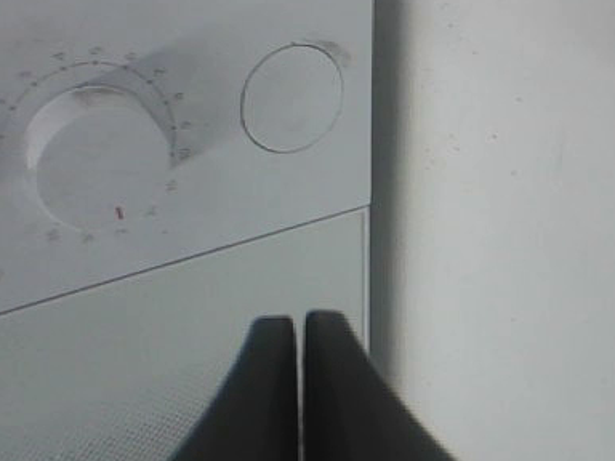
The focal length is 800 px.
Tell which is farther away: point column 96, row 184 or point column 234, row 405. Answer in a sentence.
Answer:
Comparing point column 96, row 184 with point column 234, row 405, the object at greater depth is point column 96, row 184.
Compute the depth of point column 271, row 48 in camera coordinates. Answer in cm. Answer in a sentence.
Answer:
Judging by eye, point column 271, row 48 is 23.2 cm from the camera.
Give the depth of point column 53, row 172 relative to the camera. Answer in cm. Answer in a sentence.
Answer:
The camera is separated from point column 53, row 172 by 20.4 cm.
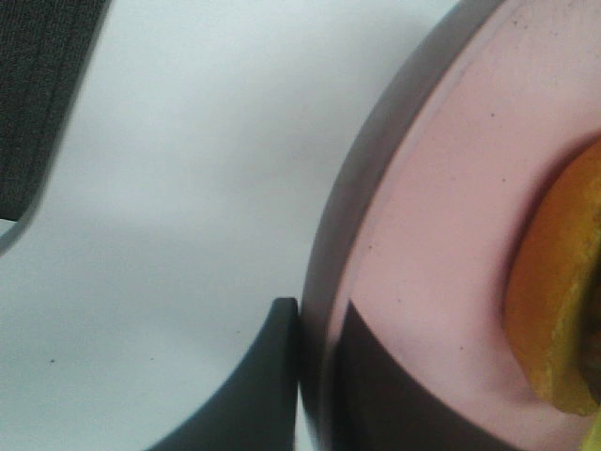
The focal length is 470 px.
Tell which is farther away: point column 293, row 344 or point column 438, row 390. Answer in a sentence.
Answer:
Comparing point column 293, row 344 with point column 438, row 390, the object at greater depth is point column 438, row 390.
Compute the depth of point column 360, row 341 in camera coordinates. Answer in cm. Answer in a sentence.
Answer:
Judging by eye, point column 360, row 341 is 9.0 cm from the camera.
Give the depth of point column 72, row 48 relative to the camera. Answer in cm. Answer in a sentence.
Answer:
The camera is separated from point column 72, row 48 by 16.5 cm.
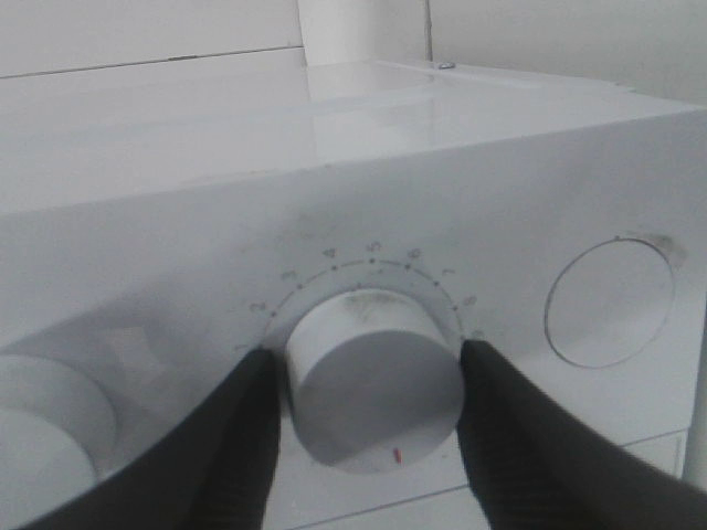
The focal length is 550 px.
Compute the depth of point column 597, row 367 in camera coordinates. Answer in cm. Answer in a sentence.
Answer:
Judging by eye, point column 597, row 367 is 14.2 cm from the camera.
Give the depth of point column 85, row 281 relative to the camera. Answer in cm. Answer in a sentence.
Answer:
The camera is separated from point column 85, row 281 by 10.9 cm.
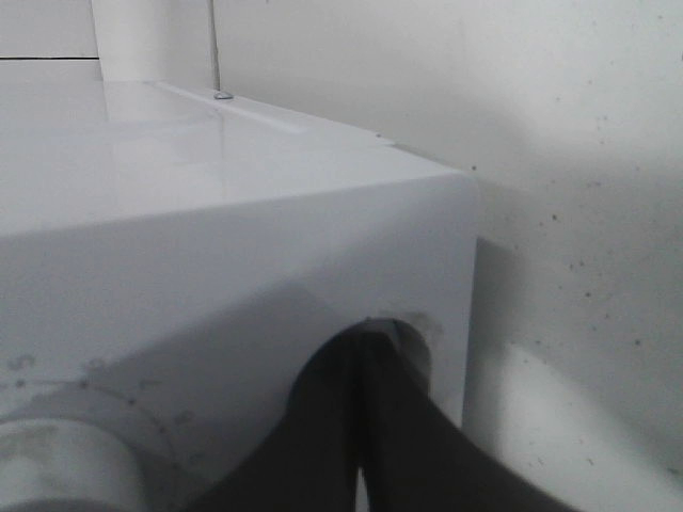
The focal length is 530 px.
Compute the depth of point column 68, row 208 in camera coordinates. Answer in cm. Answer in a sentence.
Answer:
Judging by eye, point column 68, row 208 is 8.2 cm from the camera.
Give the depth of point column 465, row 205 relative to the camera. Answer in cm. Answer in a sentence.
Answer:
The camera is separated from point column 465, row 205 by 10.9 cm.
